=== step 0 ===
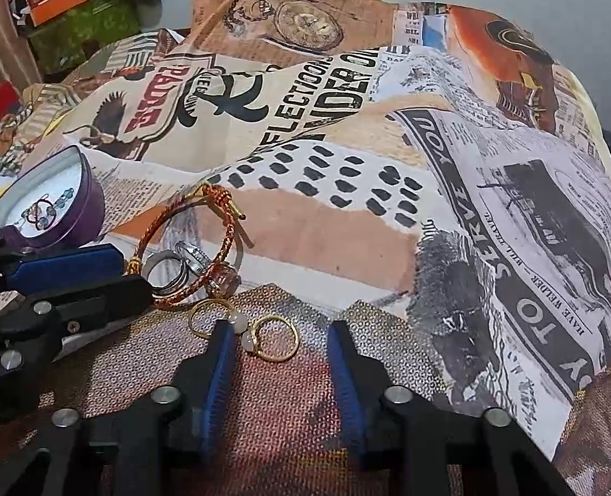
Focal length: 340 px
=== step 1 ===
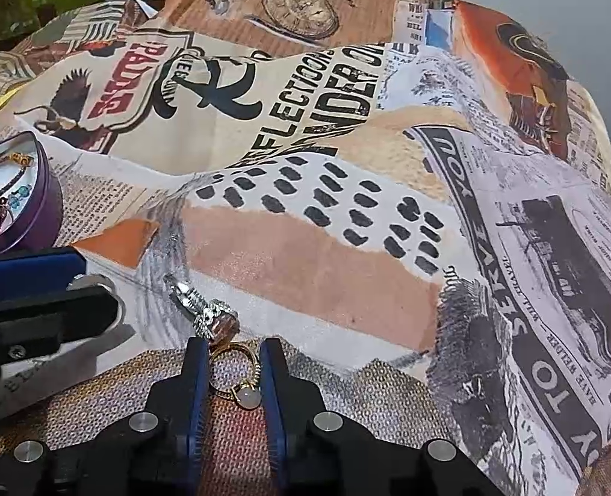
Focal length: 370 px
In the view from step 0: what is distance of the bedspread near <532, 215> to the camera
about 19.2 cm
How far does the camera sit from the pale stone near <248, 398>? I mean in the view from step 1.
about 11.0 cm
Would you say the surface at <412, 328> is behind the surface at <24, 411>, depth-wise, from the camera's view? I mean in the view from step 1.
yes
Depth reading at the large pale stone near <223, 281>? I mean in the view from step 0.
about 14.0 cm
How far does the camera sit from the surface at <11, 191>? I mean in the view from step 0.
about 19.4 cm
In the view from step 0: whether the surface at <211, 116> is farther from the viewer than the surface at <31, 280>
yes
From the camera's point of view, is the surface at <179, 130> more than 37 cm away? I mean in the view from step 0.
no
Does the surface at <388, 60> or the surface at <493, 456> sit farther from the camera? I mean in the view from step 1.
the surface at <388, 60>
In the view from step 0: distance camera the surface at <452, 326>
about 12.8 cm
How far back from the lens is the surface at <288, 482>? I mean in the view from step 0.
about 7.9 cm
